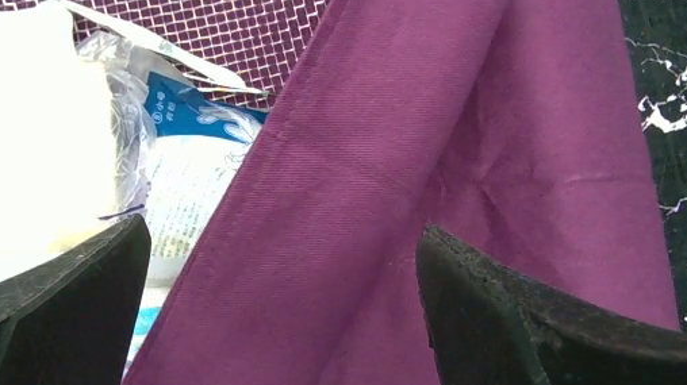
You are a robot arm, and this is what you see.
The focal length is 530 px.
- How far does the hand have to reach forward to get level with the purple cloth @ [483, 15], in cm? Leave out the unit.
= 6.1
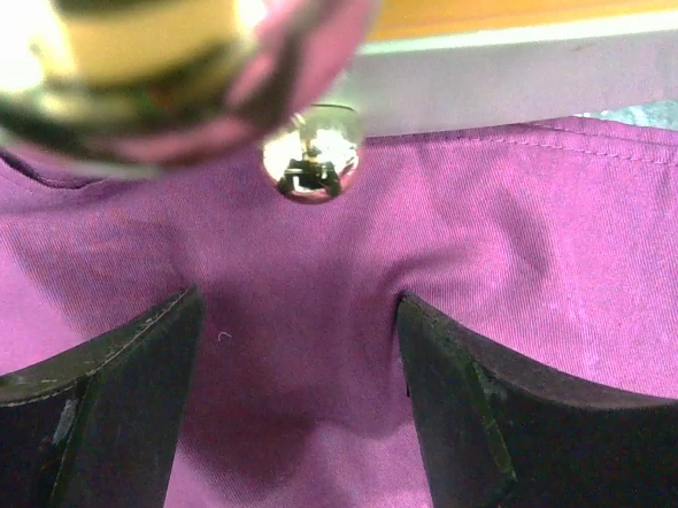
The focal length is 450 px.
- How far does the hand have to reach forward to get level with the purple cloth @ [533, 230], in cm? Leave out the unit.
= 1.1
